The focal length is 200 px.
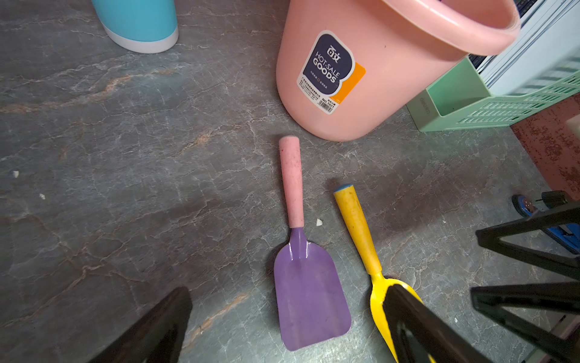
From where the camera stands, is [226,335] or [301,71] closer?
[226,335]

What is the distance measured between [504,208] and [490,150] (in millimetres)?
128

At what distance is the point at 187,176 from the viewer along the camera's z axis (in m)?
0.222

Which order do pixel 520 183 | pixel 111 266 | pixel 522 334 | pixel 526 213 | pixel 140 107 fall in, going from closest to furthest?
1. pixel 522 334
2. pixel 111 266
3. pixel 140 107
4. pixel 526 213
5. pixel 520 183

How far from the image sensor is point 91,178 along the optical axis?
7.61 inches

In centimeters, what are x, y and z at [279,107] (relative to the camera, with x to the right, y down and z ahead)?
(-1.2, -9.9, 29.7)

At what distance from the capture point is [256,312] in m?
0.198

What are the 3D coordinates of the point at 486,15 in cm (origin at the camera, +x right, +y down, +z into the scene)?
(19.3, -14.9, 19.7)

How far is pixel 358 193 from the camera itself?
288 millimetres

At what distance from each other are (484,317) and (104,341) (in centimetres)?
43.6

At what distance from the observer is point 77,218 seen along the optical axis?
180mm

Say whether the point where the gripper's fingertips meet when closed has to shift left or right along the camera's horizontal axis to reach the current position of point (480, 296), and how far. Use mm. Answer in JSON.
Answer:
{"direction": "right", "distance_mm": 131}

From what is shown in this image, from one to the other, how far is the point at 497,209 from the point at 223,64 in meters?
0.529

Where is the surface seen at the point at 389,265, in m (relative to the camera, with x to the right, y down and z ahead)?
(0.131, 0.103, 0.262)

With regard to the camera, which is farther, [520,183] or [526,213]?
[520,183]

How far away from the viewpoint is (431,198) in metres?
0.330

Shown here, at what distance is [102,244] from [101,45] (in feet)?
0.731

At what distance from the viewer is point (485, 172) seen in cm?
40.6

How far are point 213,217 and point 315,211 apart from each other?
0.393 ft

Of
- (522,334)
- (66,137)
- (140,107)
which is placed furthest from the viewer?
(140,107)

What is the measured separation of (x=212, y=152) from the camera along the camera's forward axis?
241 mm

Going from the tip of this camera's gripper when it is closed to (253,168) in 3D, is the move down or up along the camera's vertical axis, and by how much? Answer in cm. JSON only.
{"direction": "up", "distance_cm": 6.3}

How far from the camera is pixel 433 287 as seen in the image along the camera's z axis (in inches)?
10.68

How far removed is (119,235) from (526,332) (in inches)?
12.05

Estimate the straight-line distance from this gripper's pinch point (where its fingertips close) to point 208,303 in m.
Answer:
0.131

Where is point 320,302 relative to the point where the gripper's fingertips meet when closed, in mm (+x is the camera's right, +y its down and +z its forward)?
(33, 66, 112)

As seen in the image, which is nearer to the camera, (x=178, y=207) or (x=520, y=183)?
(x=178, y=207)
